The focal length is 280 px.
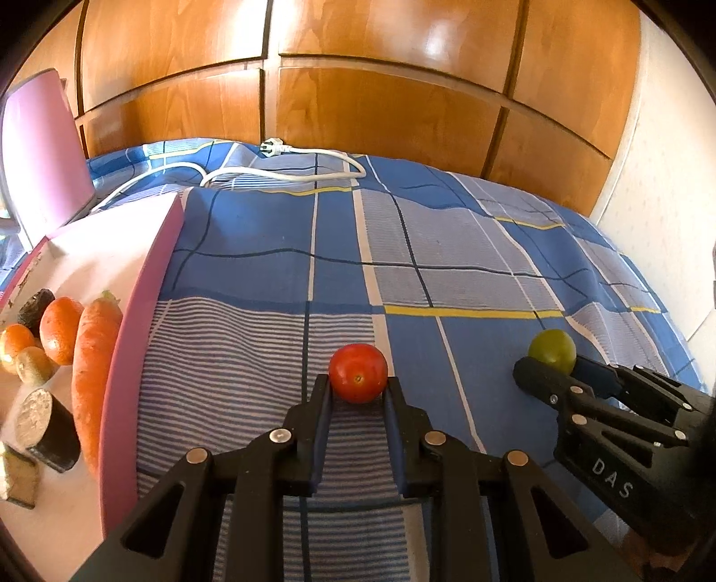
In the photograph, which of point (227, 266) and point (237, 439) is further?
point (227, 266)

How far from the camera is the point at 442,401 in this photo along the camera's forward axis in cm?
12.7

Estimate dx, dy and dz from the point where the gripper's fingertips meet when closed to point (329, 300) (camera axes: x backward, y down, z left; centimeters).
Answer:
(-3.7, -4.2, 1.6)

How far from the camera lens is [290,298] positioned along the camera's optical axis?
0.538ft

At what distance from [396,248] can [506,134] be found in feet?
1.270

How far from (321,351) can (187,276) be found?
4.37 inches

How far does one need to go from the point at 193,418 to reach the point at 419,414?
97 millimetres

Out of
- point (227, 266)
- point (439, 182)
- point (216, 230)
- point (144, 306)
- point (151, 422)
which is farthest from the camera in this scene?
point (439, 182)

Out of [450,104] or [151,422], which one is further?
[450,104]

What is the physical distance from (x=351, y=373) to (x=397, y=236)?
154mm

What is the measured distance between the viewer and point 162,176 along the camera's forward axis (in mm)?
268

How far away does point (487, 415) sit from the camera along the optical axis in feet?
0.401

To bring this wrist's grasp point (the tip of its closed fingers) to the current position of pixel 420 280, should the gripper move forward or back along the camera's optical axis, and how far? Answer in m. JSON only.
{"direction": "forward", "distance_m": 0.061}

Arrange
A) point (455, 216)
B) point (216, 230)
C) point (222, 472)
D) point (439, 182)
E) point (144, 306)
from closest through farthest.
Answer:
1. point (222, 472)
2. point (144, 306)
3. point (216, 230)
4. point (455, 216)
5. point (439, 182)

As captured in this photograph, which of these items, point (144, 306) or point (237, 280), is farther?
point (237, 280)

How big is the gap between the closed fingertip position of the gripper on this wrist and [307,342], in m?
0.034

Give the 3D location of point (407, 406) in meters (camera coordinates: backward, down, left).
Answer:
(-0.095, 0.035, -0.019)

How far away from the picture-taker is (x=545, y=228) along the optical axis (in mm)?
306

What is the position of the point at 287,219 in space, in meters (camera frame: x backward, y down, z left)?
(-0.220, -0.079, 0.058)

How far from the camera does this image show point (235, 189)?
0.755ft

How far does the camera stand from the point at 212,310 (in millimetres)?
148

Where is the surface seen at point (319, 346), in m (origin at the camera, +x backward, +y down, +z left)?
(-0.143, 0.018, 0.019)

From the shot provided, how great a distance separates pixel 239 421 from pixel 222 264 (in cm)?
11.6

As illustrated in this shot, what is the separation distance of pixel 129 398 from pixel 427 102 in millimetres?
489

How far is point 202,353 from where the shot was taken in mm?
127

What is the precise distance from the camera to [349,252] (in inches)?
7.97

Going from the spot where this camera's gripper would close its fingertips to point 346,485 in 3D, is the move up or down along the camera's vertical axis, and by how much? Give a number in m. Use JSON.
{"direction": "down", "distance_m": 0.034}
